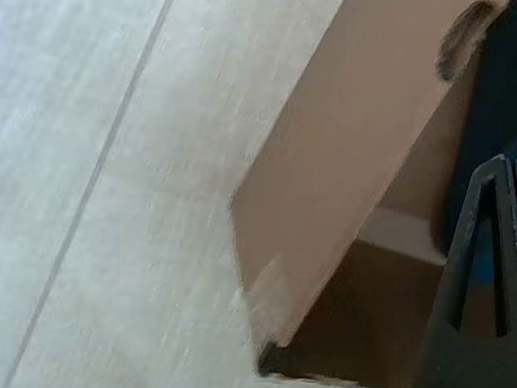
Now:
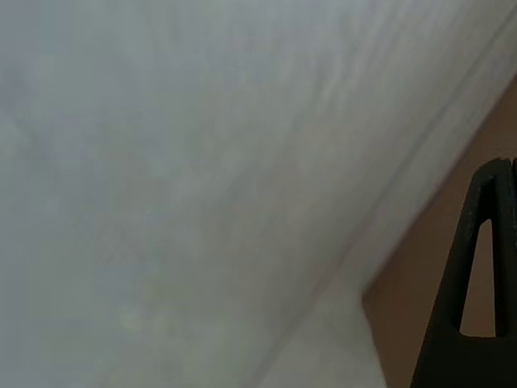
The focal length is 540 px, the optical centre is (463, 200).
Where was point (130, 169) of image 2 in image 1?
out of view
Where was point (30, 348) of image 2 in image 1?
out of view
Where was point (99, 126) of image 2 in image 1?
out of view
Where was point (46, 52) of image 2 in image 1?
out of view
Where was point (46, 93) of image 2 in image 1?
out of view
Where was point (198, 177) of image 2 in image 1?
out of view
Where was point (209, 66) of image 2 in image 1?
out of view
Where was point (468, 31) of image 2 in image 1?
out of view
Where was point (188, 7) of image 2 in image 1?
out of view
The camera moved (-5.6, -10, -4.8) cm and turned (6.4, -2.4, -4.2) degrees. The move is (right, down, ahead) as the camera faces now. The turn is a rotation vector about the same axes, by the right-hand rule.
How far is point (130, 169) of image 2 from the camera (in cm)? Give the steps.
In image 1: out of view, so can't triangulate
Depth: about 26.4 cm
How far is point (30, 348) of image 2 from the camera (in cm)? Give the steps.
In image 1: out of view, so can't triangulate
Depth: about 28.5 cm
